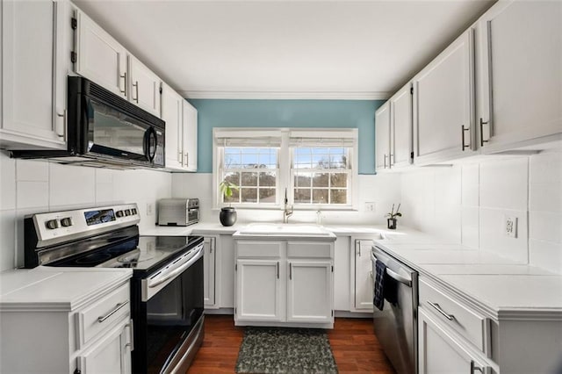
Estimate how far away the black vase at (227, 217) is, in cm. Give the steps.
Endpoints: (227, 206), (227, 226)
Actual span ≈ 21.3 cm
Span in the image = 226 − 206 = 20 px
Focal length ≈ 270 px
Distance = focal length × actual span ÷ span in the image = 270 × 21.3 ÷ 20 = 287.6 cm
